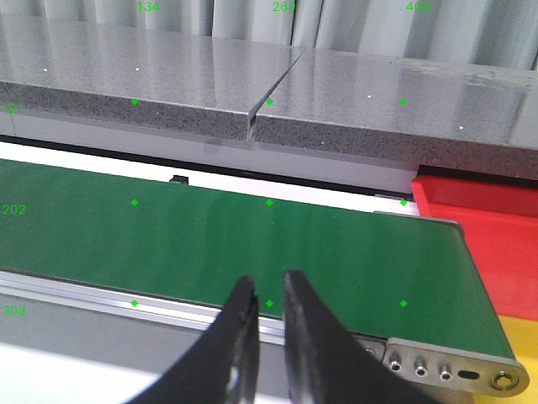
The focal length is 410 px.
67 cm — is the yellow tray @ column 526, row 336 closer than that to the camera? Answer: Yes
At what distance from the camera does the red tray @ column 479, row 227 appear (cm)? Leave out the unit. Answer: 50.4
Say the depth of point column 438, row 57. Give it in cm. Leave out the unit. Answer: 107.3
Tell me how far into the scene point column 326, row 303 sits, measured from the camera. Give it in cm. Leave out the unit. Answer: 26.1
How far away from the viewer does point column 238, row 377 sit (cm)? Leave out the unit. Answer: 7.8
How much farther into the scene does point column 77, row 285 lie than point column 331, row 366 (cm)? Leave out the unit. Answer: 20.2
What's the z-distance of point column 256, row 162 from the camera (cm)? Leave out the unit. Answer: 57.8
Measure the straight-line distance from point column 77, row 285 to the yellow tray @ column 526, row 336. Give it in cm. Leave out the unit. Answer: 33.8
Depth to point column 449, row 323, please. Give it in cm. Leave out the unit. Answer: 26.4
